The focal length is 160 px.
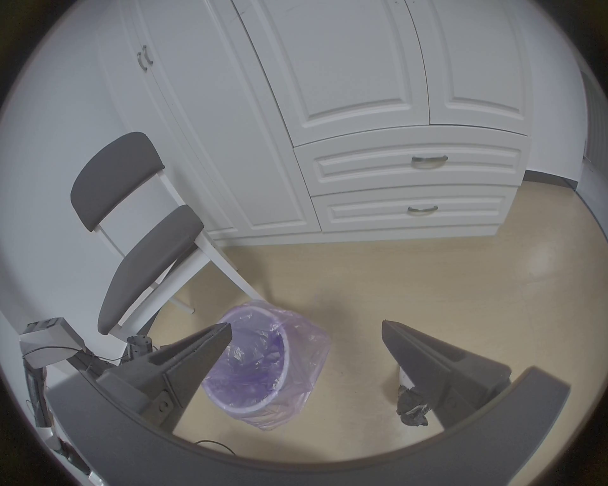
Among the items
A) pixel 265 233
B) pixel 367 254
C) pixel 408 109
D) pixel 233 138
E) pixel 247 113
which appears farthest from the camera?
pixel 265 233

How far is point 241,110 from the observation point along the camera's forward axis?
397 mm

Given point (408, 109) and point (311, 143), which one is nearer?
point (408, 109)

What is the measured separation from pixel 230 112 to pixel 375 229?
0.671 m

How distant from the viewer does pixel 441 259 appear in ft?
1.671

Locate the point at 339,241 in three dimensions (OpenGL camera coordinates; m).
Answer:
(0.164, 0.007, -0.744)

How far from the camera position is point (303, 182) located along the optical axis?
54.8 cm

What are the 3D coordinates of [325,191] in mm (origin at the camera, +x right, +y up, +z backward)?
(77, 181, -553)

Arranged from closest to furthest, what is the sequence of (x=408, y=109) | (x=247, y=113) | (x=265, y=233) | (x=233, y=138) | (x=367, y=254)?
1. (x=408, y=109)
2. (x=247, y=113)
3. (x=233, y=138)
4. (x=367, y=254)
5. (x=265, y=233)

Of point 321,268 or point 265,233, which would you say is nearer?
point 321,268

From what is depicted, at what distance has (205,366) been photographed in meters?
0.058

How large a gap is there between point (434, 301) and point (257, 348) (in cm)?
54.0

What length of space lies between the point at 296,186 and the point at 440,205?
52.1 centimetres

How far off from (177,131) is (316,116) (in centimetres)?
55.0

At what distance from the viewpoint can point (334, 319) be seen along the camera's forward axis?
515mm

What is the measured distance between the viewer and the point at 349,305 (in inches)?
20.87

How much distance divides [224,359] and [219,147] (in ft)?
2.162

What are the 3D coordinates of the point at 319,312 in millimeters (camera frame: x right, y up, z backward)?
(55, -243, -547)

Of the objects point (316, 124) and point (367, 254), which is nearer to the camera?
point (316, 124)

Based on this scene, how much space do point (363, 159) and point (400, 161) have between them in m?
0.110

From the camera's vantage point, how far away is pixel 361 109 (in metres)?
0.339

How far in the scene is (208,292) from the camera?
0.789 meters

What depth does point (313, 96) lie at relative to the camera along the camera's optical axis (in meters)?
0.341
